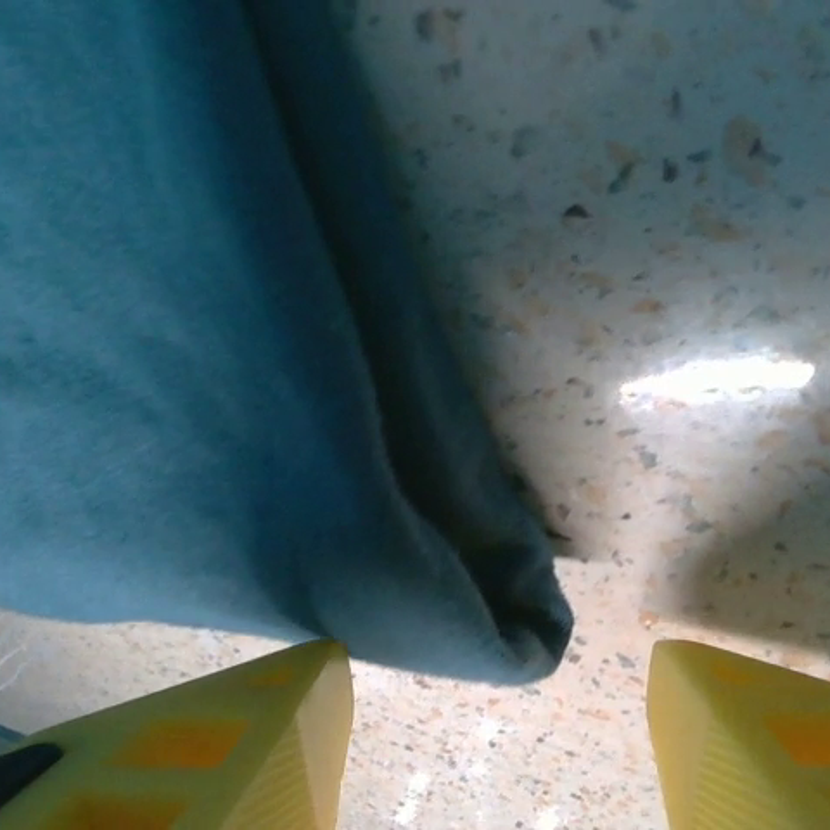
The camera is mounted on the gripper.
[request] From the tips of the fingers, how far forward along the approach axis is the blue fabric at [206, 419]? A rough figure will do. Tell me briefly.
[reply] 1cm in the pointing direction.
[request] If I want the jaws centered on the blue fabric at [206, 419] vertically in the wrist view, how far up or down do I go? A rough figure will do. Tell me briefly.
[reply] 3cm up relative to the gripper axis.
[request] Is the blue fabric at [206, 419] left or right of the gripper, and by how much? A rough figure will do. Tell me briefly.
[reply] 4cm left.
